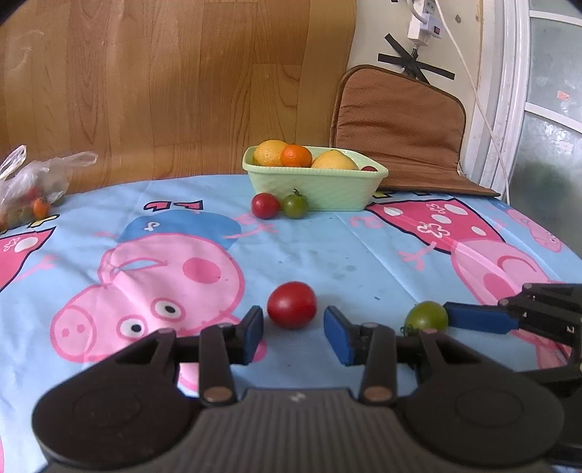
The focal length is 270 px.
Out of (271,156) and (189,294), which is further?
(271,156)

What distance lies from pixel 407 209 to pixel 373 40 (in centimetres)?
36.8

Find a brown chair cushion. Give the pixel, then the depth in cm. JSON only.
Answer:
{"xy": [400, 124], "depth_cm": 50.2}

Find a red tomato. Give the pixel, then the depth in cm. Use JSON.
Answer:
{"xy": [292, 305], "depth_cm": 15.0}

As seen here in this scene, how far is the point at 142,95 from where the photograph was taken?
0.351 meters

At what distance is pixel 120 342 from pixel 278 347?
0.325 ft

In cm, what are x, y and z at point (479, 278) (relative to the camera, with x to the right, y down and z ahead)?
(17.5, 2.7, 22.0)

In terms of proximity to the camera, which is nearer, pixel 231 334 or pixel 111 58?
pixel 231 334

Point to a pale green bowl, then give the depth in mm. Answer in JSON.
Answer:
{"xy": [315, 185], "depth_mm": 287}

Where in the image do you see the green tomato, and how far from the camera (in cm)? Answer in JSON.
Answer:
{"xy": [426, 316], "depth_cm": 14.8}

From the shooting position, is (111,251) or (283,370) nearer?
(283,370)

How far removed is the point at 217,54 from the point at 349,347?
462mm

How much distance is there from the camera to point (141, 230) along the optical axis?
24.7 cm

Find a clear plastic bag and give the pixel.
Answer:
(31, 189)

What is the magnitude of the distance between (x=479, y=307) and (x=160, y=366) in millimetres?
174

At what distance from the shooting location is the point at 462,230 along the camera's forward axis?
11.88 inches

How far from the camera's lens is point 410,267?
0.228m

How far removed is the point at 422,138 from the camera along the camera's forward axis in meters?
0.533

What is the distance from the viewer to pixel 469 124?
570 millimetres

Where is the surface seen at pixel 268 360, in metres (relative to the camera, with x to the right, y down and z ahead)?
(-0.016, 0.061, 0.142)

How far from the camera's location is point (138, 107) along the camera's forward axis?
0.361m

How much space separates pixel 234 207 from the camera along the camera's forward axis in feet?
1.007
